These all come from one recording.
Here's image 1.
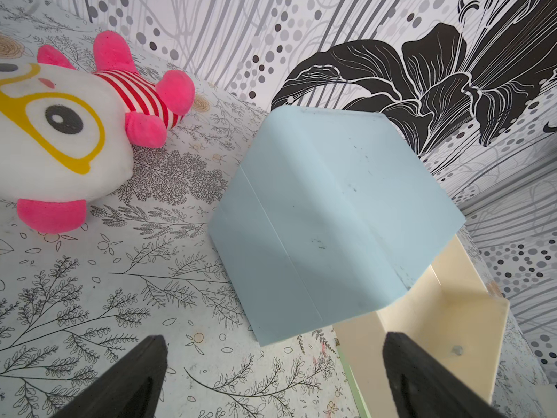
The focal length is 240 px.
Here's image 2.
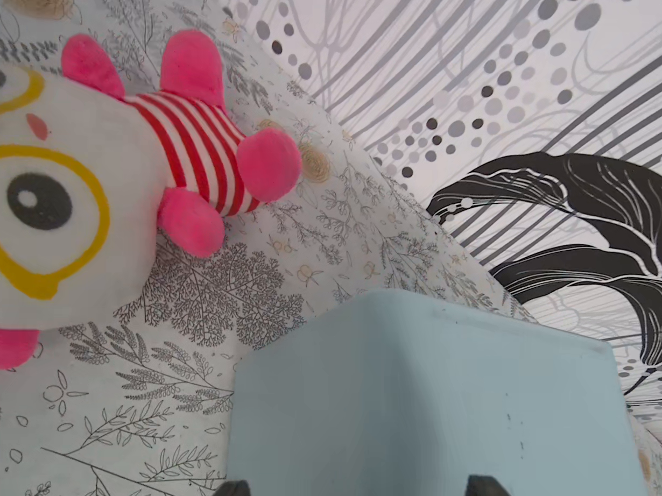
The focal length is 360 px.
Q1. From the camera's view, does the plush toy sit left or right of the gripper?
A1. left

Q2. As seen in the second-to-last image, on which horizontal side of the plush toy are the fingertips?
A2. right

